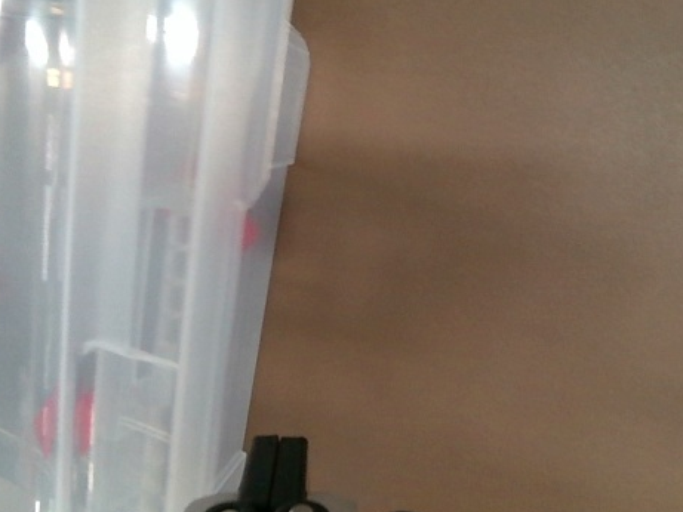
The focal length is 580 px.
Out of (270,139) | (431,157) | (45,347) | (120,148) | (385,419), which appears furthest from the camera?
(385,419)

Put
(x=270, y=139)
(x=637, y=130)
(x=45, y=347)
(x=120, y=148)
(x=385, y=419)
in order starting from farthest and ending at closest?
(x=385, y=419), (x=637, y=130), (x=45, y=347), (x=120, y=148), (x=270, y=139)

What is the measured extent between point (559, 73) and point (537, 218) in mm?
70

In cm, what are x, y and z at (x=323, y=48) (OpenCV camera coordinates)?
(-1.0, -11.2, 30.9)

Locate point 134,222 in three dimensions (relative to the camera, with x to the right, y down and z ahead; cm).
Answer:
(-8.2, -1.3, 22.4)

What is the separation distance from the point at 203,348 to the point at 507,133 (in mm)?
188

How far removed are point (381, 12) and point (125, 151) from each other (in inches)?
6.14

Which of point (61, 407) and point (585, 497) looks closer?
point (61, 407)

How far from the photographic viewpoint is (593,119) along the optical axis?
0.276 m

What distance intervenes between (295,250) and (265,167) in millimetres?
161

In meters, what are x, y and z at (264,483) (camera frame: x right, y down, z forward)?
(-0.018, 0.053, 0.132)

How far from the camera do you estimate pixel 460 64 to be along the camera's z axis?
290mm

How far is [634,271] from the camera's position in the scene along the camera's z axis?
281 millimetres

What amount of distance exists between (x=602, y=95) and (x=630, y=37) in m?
0.027

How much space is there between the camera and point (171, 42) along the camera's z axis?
0.675 feet

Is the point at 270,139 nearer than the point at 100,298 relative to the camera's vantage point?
Yes

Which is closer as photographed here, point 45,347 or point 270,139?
point 270,139

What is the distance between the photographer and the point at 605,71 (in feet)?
0.889

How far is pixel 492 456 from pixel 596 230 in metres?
0.135

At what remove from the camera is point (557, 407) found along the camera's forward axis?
0.304m

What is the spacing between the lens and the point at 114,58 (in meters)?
0.213

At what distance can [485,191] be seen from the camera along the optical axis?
0.297m

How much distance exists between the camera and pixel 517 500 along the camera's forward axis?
0.318m
